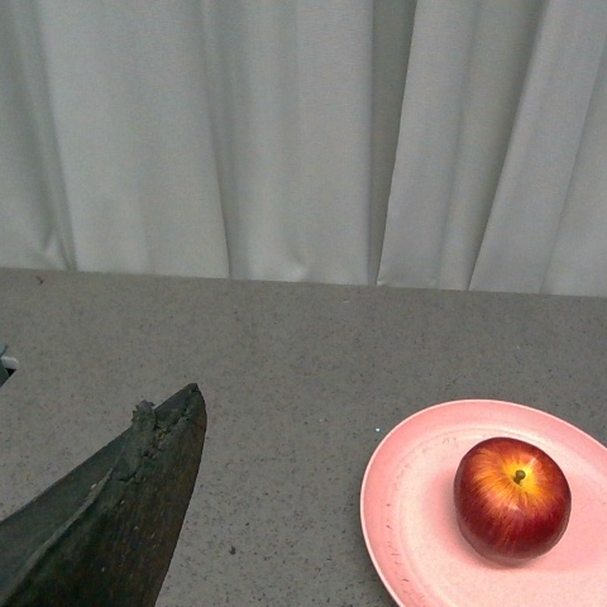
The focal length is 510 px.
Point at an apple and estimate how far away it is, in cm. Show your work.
Pixel: (512, 497)
Edges: (512, 439), (512, 564)
Span in pixels = 564 - 439 = 125 px
Actual span ≈ 8.3 cm
Depth = focal length * actual span / span in pixels = 510 * 8.3 / 125 = 33.9 cm
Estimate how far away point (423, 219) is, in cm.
64.1
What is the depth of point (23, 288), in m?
0.644
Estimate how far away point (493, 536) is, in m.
0.333
